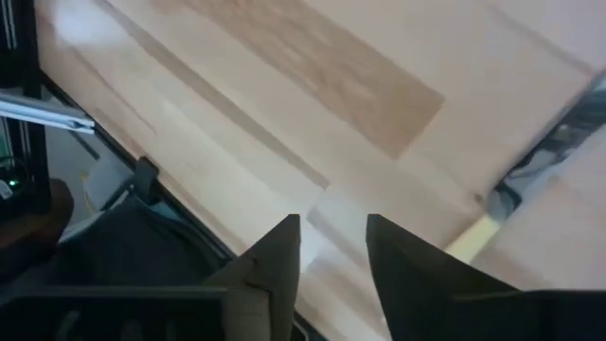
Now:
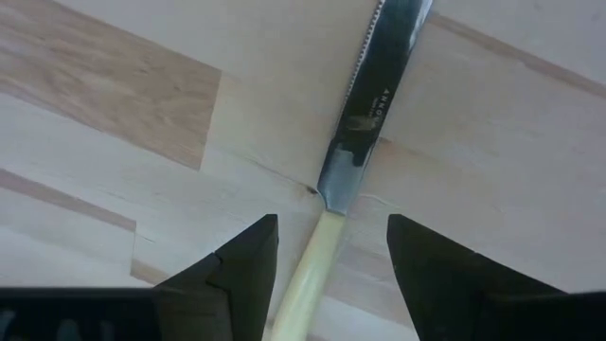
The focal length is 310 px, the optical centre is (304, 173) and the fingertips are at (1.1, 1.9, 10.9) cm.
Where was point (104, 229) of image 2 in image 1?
[304, 182]
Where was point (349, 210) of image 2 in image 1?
[504, 222]
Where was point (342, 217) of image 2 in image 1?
[497, 225]
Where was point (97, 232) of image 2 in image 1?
[298, 182]
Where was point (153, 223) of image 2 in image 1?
[343, 187]
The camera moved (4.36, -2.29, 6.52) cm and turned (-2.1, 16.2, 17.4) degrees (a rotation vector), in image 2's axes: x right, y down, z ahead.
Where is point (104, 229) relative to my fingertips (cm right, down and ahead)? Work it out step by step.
In image 1: (304, 182)
Lens distortion: small
Corrected for the turn = (304, 182) rotated by (2.1, -16.2, -17.4) degrees = (216, 184)
Shift in x = 216 − 104 = 112 px
Pixels from centre = 216 − 304 = -88 px
Depth = (focal length × move right − pixels from centre × move ahead) ÷ shift = (310 × 4.36 − (-88) × 6.52) ÷ 112 = (1351.6 − (-573.76)) ÷ 112 = 1925.36 ÷ 112 = 17.2 cm
Right of the camera = (x − centre x) × depth ÷ focal length = (104 − 304) × 17.2 ÷ 310 = -11.1 cm
Down from the camera = (y − centre y) × depth ÷ focal length = (229 − 173) × 17.2 ÷ 310 = 3.1 cm
Offset = (right, down, depth) − fingertips = (-11.1, 3.1, 17.2) − (1.1, 1.9, 10.9) = (-12.2, 1.2, 6.3) cm
If I closed now, would that point be between the fingertips? no
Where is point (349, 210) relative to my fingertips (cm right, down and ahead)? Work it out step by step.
In image 1: (504, 222)
Lens distortion: small
Corrected for the turn = (504, 222) rotated by (2.1, -16.2, -17.4) degrees = (400, 163)
Shift in x = 400 − 349 = 51 px
Pixels from centre = 400 − 304 = 96 px
Depth = (focal length × move right − pixels from centre × move ahead) ÷ shift = (310 × 4.36 − 96 × 6.52) ÷ 51 = (1351.6 − 625.92) ÷ 51 = 725.68 ÷ 51 = 14.2 cm
Right of the camera = (x − centre x) × depth ÷ focal length = (349 − 304) × 14.2 ÷ 310 = 2.1 cm
Down from the camera = (y − centre y) × depth ÷ focal length = (210 − 173) × 14.2 ÷ 310 = 1.7 cm
Offset = (right, down, depth) − fingertips = (2.1, 1.7, 14.2) − (1.1, 1.9, 10.9) = (1.0, -0.2, 3.3) cm
If I closed now, would that point be between the fingertips? no
